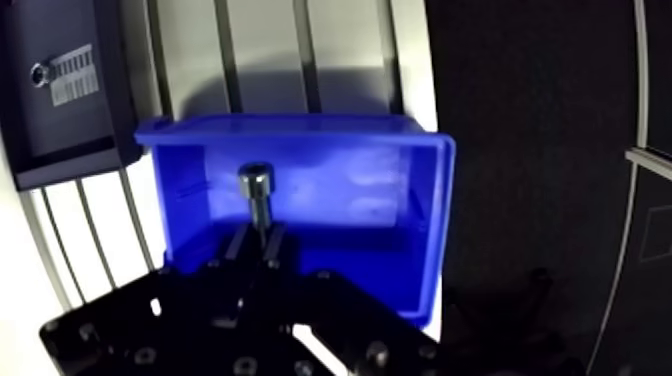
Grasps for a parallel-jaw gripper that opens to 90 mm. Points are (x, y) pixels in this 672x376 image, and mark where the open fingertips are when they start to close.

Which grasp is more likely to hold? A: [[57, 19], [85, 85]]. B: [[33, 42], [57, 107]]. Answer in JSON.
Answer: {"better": "B", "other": "misses"}

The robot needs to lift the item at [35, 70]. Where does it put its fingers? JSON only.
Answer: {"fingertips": [[44, 49], [45, 100]]}

